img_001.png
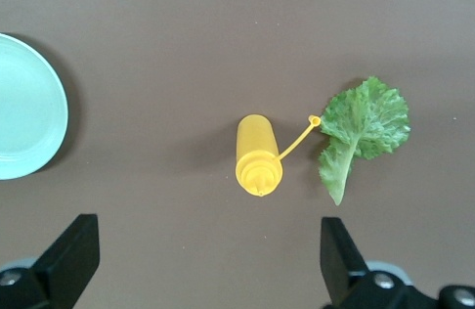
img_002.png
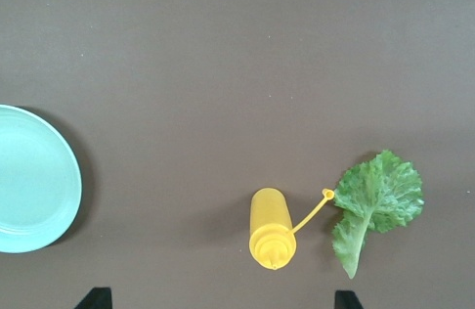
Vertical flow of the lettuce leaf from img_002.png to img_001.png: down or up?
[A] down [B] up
B
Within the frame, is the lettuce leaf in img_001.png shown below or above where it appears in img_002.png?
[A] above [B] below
A
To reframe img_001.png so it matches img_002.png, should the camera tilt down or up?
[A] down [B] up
B
